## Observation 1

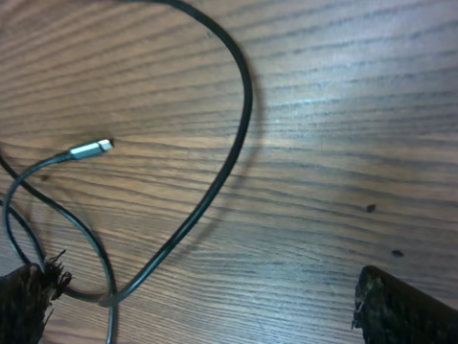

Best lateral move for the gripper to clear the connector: right.
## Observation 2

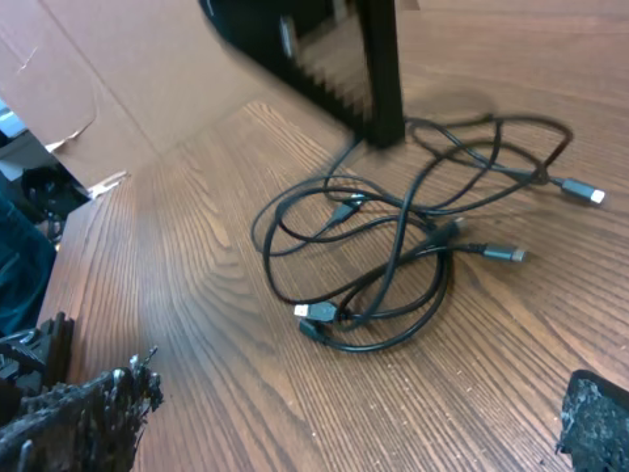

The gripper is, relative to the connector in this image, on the left.
